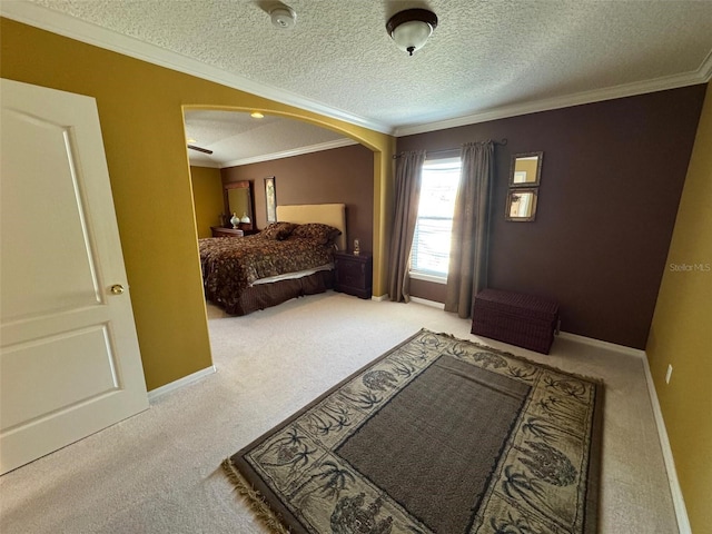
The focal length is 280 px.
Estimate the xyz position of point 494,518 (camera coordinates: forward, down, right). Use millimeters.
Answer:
(1310, 1169, 642)

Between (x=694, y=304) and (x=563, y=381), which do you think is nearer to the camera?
(x=694, y=304)

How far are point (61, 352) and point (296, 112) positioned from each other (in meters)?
2.55

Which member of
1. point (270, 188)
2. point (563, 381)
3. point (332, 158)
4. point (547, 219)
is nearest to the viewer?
point (563, 381)

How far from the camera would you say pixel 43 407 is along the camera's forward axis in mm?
1641

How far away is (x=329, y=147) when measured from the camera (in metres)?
4.85

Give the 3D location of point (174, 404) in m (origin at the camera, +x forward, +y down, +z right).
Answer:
(2.09, 1.01, -1.34)

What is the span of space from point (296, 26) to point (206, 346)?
2400 mm

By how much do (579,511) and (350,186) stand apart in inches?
170

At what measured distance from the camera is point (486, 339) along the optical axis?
3.03 m

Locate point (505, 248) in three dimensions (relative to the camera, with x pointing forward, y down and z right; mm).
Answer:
(3305, -215, 1751)

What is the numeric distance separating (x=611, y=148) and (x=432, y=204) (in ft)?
6.08

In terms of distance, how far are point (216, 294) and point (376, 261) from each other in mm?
2340

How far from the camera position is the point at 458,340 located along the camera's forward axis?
3006mm

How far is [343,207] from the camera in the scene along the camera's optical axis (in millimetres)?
4734

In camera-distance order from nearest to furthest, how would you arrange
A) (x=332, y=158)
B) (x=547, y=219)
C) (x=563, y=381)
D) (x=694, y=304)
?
(x=694, y=304), (x=563, y=381), (x=547, y=219), (x=332, y=158)

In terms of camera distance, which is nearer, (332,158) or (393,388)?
(393,388)

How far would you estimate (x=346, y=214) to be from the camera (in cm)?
480

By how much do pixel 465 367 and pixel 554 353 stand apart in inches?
38.7

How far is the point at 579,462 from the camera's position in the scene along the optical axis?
1.59 m

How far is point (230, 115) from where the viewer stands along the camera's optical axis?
144 inches

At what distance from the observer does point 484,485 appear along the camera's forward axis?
1.46 m

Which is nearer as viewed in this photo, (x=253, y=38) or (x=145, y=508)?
(x=145, y=508)
